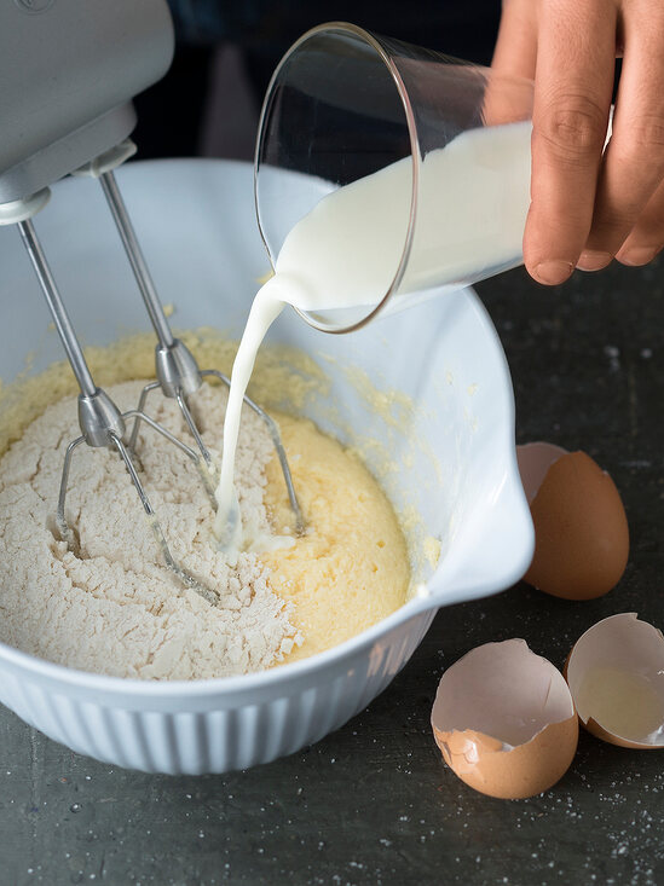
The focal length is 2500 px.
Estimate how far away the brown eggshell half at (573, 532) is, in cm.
77.5
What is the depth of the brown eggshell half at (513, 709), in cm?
73.7
